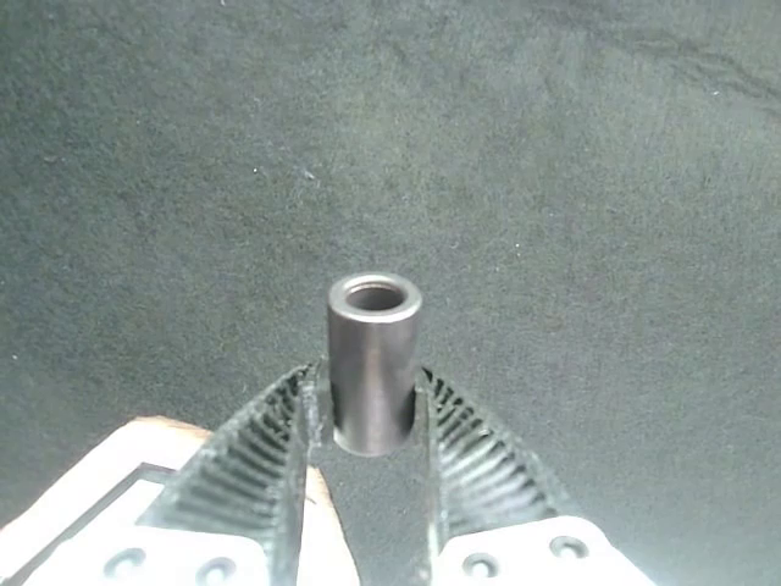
the upright sleeve, width
Measure in cm. Digits only.
Answer:
1.9
